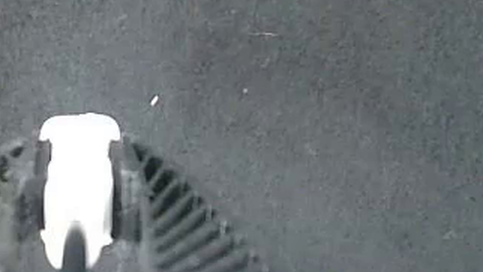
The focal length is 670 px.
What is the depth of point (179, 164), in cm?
18.1
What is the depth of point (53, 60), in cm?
17.5
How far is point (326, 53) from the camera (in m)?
0.182
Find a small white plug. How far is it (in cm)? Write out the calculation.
Pixel: (80, 203)
Edges: (43, 191), (114, 190)
Size in pixels = sqrt((114 - 43)**2 + (191 - 190)**2) = 71 px
Actual size ~ 1.3 cm
Depth = focal length * actual size / size in pixels = 670 * 1.3 / 71 = 12.3 cm
